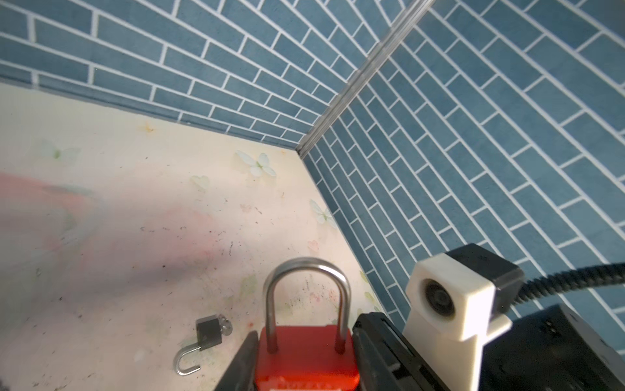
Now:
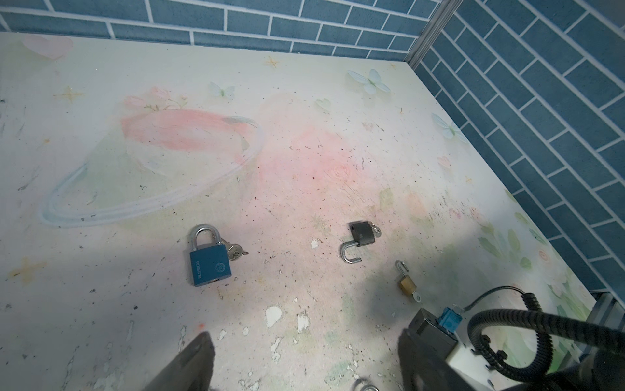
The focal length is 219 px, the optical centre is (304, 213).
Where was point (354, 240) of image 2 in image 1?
[197, 343]
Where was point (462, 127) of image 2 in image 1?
[334, 213]
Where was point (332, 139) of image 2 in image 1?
[201, 220]
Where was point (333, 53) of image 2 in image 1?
[227, 130]
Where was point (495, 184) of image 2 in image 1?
[352, 266]
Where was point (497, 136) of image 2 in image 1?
[357, 225]
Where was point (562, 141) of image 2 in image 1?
[393, 237]
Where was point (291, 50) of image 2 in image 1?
[179, 119]
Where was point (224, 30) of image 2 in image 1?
[88, 83]
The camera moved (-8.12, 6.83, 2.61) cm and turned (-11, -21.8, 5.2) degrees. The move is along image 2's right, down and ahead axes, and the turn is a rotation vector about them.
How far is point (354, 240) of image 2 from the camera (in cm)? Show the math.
Same point in image 1: (197, 343)
Lens distortion: small, but non-square pixels can throw off triangulation
Depth ≈ 32.5 cm
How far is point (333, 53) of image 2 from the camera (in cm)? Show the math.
Same point in image 1: (227, 130)
Lens distortion: small, but non-square pixels can throw off triangulation
Depth ≈ 57.6 cm
